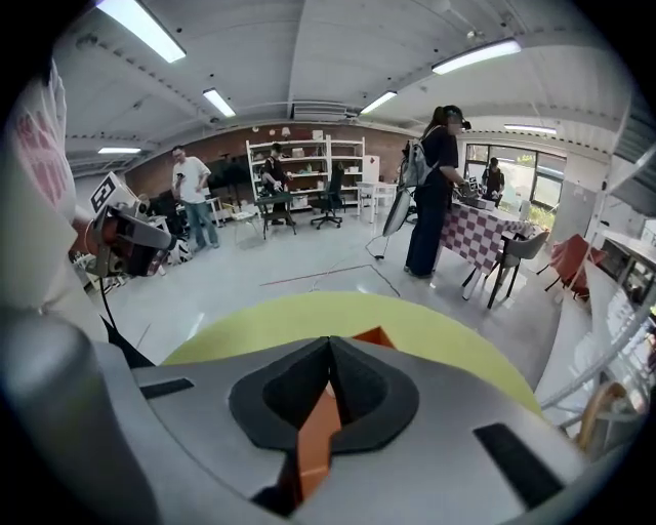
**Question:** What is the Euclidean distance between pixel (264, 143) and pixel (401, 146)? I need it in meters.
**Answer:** 4.463 m

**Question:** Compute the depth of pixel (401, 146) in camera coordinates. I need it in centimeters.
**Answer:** 438.2 cm

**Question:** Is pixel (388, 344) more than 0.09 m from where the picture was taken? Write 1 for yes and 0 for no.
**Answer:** 1

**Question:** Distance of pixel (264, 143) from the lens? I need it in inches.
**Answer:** 142.3 in

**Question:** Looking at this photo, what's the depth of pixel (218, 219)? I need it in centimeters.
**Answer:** 384.2 cm

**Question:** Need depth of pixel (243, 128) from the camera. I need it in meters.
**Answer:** 3.275 m

